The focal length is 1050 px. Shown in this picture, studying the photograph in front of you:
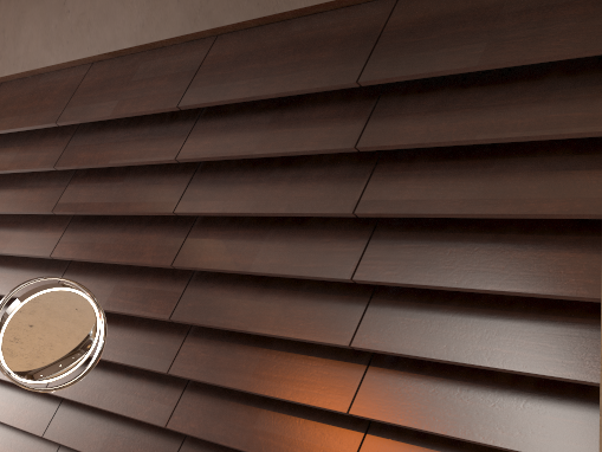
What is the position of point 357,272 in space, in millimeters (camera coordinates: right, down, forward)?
(164, 133, 3009)

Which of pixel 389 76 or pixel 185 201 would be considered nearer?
pixel 389 76

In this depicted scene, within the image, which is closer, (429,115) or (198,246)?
(429,115)

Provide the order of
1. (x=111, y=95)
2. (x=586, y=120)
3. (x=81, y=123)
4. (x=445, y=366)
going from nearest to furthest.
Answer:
(x=586, y=120) → (x=445, y=366) → (x=111, y=95) → (x=81, y=123)

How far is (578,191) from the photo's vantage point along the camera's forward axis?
242 centimetres

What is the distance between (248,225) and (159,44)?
0.99 m

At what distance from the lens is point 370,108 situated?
3070 millimetres

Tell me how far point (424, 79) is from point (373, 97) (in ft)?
0.64

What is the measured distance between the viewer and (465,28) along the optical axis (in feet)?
9.10

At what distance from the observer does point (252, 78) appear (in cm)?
349

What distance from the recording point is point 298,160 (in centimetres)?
338

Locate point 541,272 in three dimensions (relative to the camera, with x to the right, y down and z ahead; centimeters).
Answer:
(58, 11, 250)

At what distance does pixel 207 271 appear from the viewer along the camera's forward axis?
3.78 m

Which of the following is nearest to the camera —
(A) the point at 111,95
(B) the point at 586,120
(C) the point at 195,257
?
(B) the point at 586,120

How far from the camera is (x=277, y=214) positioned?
332 centimetres

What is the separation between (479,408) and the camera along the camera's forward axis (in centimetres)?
267

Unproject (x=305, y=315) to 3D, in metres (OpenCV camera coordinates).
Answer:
(0.02, 0.27, 3.23)

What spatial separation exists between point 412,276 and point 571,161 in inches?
22.4

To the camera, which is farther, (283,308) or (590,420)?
(283,308)

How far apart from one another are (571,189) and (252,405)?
58.5 inches

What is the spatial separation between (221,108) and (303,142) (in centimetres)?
62

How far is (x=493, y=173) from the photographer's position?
267 centimetres

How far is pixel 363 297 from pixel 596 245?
851 mm
